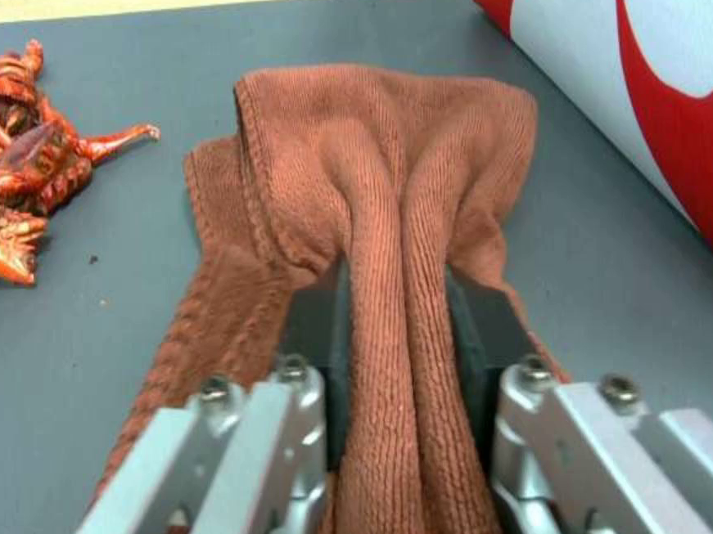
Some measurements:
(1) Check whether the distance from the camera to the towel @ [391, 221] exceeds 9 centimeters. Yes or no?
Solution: yes
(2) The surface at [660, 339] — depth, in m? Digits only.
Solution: 0.124
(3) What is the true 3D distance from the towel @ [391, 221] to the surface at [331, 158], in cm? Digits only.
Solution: 3.2
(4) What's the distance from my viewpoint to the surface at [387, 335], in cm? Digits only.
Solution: 10.4
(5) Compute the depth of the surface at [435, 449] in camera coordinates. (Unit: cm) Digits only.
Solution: 9.0
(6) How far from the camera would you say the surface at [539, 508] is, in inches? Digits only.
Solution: 3.0
